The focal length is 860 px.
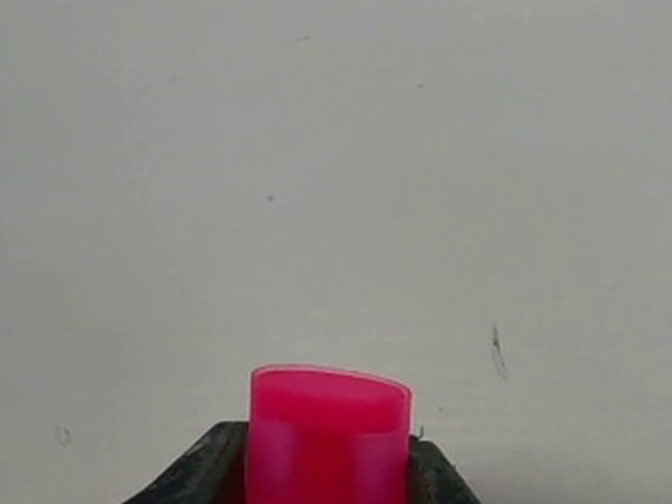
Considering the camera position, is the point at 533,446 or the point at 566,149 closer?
the point at 533,446

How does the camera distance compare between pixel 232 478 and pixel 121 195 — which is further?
pixel 121 195

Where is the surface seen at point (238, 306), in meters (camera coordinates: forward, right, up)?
(0.285, -0.032, -0.018)

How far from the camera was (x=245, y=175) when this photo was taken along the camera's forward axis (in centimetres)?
30.4

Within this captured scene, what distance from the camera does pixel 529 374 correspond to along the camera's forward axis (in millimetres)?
261

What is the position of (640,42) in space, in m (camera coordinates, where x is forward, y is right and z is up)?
(0.301, 0.104, 0.071)

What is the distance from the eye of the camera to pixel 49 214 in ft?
1.017

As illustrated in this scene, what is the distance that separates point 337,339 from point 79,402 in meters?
0.088

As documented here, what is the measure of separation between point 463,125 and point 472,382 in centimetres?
9.0

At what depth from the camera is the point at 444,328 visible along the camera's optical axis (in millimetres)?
271

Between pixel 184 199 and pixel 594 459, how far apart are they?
162mm

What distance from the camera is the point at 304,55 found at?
0.319 metres

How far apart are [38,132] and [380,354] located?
15.4 centimetres

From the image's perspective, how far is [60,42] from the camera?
338mm

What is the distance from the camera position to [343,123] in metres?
0.306

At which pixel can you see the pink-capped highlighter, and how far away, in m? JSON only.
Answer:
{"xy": [330, 452], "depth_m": 0.119}

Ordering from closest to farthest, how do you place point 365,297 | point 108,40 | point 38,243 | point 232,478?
point 232,478, point 365,297, point 38,243, point 108,40

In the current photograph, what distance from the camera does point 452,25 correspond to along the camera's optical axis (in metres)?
0.315
